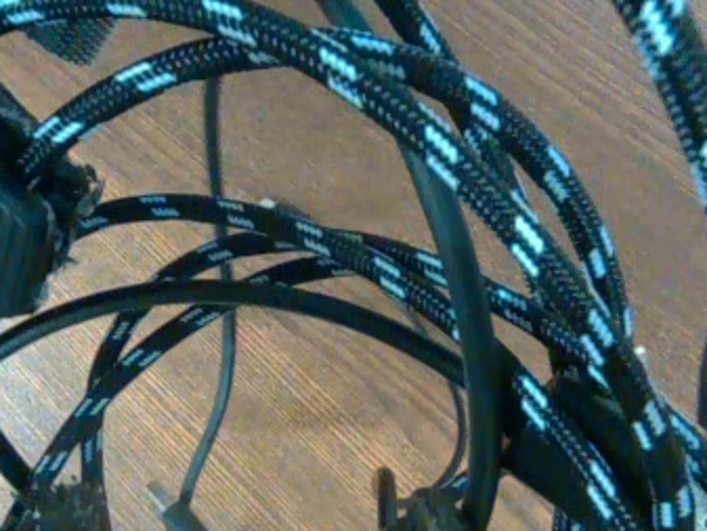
does the camera sit more than 100 millimeters from point (387, 103)
Yes or no?
Answer: no
Has point (322, 341) got more than 100 millimeters of space between it and the camera? Yes or no?
Answer: yes
How much distance separates the camera from point (55, 210) in mm?
Answer: roughly 78 millimeters
Could you check if point (208, 410) is closer to the camera than 700 millimeters? Yes or no?
Answer: yes
what depth is point (370, 301) at
In mm, please.
Answer: roughly 312 millimeters
Between point (412, 404) and point (28, 17), which is at greater depth?
Answer: point (412, 404)
Please give distance of point (208, 410) from point (322, 341). In mm, please.
Answer: roughly 59 millimeters
